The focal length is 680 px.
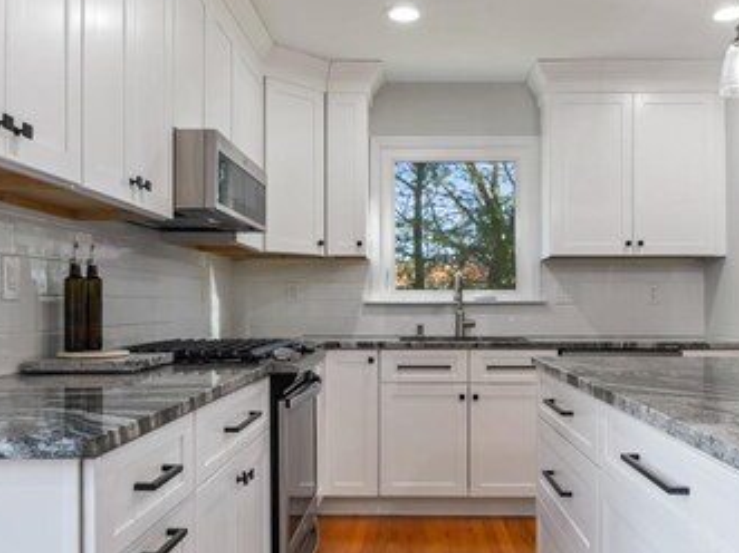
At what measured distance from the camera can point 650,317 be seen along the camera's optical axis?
396 centimetres

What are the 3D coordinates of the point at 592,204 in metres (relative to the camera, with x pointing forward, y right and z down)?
(3.70, 1.25, -0.40)

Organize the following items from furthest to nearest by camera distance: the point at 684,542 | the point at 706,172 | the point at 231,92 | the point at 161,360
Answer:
the point at 706,172, the point at 231,92, the point at 161,360, the point at 684,542

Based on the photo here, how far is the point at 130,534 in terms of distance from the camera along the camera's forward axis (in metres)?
1.16

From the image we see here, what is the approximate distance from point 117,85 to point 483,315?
2.65 meters

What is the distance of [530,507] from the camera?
3.49m

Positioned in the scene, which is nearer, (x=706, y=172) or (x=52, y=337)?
(x=52, y=337)

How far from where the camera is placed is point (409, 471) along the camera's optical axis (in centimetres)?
348

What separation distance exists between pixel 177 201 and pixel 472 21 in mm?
1708

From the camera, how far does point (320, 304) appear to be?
4107mm

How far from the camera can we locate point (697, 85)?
364 centimetres

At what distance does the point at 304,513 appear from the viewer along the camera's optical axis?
2552 mm

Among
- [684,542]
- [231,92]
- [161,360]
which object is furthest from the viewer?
[231,92]

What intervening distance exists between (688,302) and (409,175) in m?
1.85

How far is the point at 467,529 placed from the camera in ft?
10.9

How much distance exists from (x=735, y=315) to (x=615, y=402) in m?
2.52

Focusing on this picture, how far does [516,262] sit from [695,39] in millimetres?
1533

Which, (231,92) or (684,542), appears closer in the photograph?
(684,542)

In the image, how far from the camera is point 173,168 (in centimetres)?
234

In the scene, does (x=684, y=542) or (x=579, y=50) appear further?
(x=579, y=50)

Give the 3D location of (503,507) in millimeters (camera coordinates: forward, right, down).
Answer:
(3496, 714, 1224)

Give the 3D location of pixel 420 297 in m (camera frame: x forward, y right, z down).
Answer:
(4.09, 0.32, 0.13)

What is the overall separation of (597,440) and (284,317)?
8.76 ft
